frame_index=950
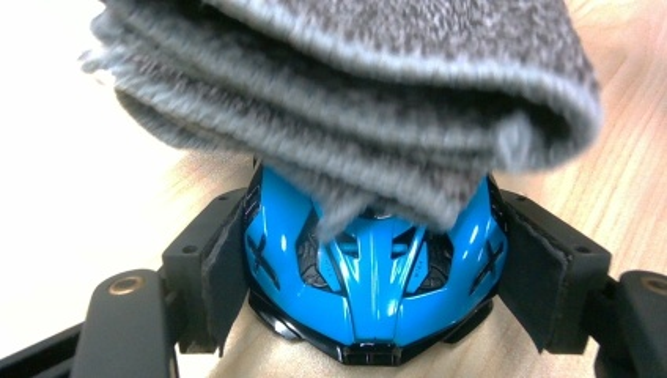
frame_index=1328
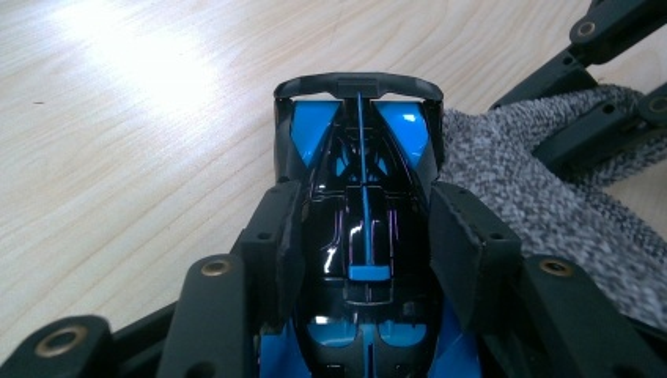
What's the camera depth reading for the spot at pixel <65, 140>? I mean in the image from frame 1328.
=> 6.3 inches.
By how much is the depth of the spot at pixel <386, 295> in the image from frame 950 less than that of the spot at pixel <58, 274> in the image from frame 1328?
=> 2.1 inches.
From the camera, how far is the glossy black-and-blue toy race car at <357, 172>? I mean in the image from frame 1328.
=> 3.9 inches.
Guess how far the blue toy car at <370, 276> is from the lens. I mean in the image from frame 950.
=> 2.8 inches.
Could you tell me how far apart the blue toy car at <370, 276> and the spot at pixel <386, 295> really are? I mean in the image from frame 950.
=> 0.2 inches.
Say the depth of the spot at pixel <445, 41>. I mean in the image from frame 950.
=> 2.4 inches.
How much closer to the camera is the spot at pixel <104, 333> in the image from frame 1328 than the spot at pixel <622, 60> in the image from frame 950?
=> 3.9 inches.
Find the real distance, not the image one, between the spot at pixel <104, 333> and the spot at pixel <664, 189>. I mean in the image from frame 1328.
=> 8.6 inches.
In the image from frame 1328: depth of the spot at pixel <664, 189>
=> 6.2 inches.
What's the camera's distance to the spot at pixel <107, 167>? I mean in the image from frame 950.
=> 4.8 inches.
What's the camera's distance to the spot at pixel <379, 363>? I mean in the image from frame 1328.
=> 3.1 inches.
